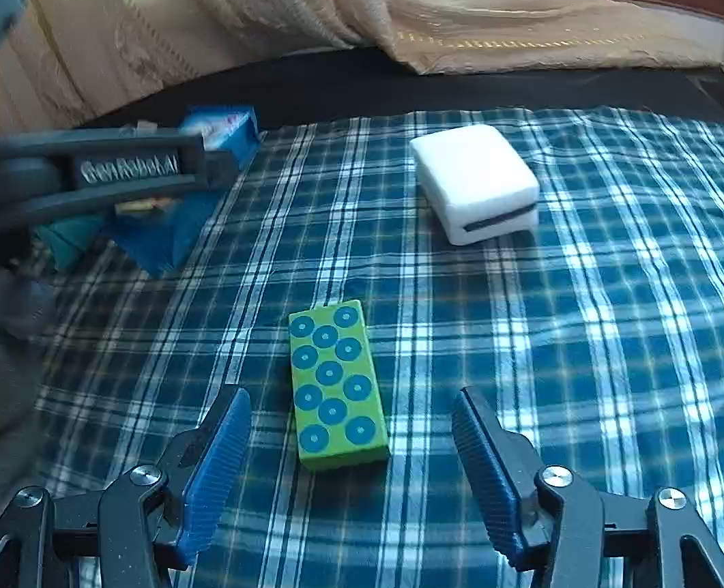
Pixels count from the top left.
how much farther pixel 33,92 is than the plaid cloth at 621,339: 7.7 inches
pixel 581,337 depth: 5.9 inches
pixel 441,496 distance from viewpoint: 5.0 inches
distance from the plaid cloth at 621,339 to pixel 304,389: 4.9 inches
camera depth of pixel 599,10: 11.1 inches
